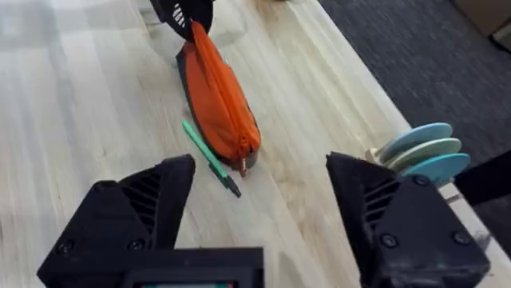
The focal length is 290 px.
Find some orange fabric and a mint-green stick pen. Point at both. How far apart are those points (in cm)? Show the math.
Orange fabric: pixel (224, 116), depth ≈ 38.6 cm
Mint-green stick pen: pixel (215, 166), depth ≈ 42.7 cm
Difference in the image plane ≈ 7.3 cm
Depth difference = 42.7 - 38.6 = 4.1 cm
Distance = √(difference in the image plane² + depth difference²) = √(7.3² + 4.1²) = 8.4 cm
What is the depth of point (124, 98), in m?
0.46
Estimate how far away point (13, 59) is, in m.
0.44
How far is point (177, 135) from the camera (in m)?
0.45
